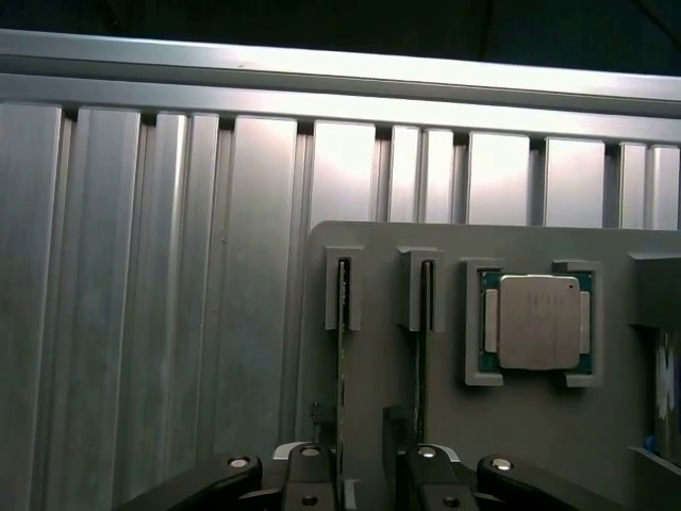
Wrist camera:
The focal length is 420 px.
What's the as-the-crow-flies distance from the grey holder seen at (371,352) to the square silver processor chip seen at (538,323)? Use m. Leave out the unit.

0.078

The surface at (643,34) or the surface at (630,284), farther from camera?

surface at (643,34)

How long would a straight line from the surface at (312,329) to the surface at (270,324) be? Use m. Leave out the unit.

0.021

Estimate the true distance between the surface at (256,187) and the surface at (630,284). Use m. Leave out the unit.

0.193

Give the 3D distance separating the surface at (317,293) and the surface at (112,384). Use m. Leave out the unit.

0.112

Tell me the distance from the camera to the grey holder seen at (371,352). Use m. Leave out the unit.

0.201

